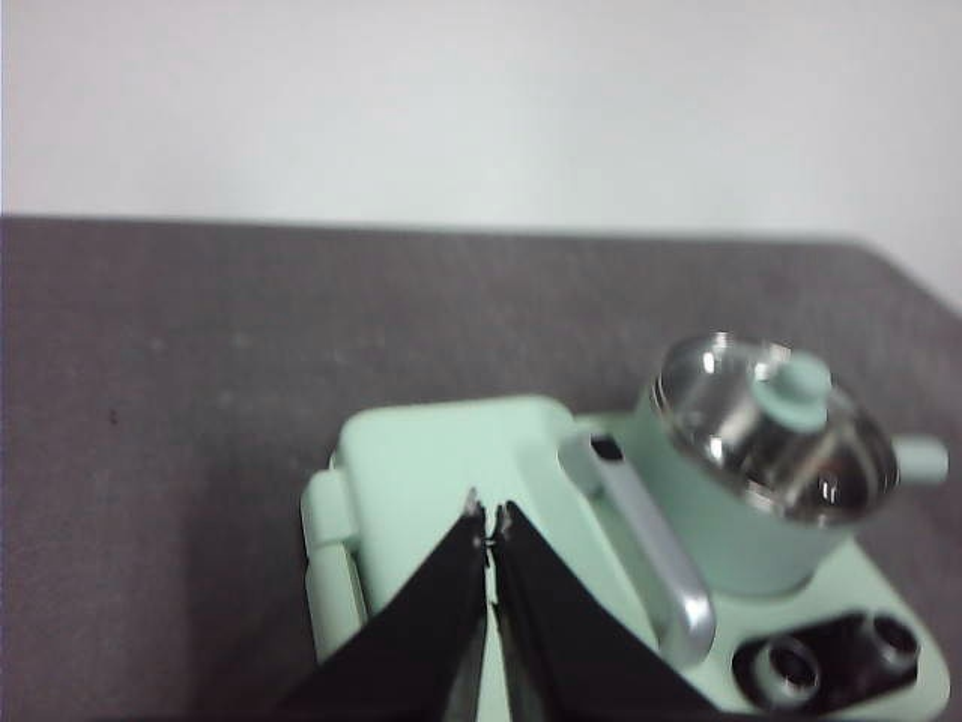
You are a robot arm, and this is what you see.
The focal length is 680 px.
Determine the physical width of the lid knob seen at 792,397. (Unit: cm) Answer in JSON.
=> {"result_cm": 4.3}
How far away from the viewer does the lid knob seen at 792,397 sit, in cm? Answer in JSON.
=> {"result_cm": 41.3}
